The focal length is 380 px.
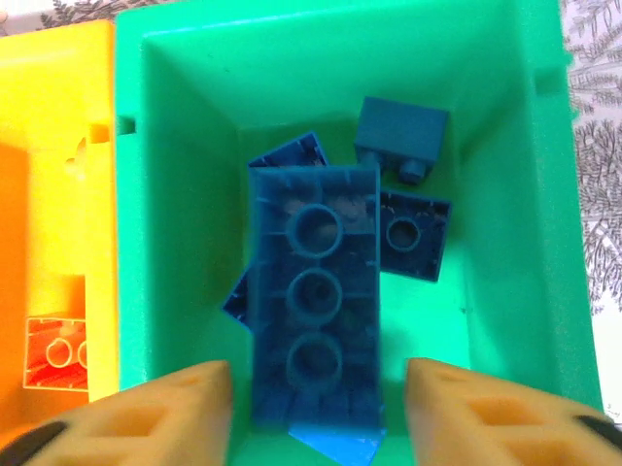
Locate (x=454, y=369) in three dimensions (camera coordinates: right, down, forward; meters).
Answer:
(0.031, 0.030, 0.083)

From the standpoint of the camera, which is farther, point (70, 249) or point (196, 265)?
point (70, 249)

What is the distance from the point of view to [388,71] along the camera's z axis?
126mm

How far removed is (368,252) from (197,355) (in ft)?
0.219

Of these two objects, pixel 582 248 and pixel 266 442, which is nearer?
pixel 582 248

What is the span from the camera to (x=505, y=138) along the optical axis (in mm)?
106

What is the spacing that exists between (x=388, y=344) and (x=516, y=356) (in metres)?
0.065

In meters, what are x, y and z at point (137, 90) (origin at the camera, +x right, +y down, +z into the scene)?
(-0.051, -0.041, 0.108)

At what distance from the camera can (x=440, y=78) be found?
0.424ft

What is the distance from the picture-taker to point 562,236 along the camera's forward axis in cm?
8.8

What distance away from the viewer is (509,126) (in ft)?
0.334

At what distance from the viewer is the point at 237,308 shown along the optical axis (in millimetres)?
135

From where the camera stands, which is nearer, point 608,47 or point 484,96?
point 484,96

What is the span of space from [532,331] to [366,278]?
46 mm

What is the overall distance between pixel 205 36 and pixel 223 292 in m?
0.091

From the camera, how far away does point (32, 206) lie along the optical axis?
199 millimetres

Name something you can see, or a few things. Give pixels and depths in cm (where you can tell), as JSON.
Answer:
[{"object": "long blue lego", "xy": [313, 292]}, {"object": "green bin", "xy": [186, 194], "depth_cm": 12.8}]

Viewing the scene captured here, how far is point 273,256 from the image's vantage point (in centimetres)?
12.2
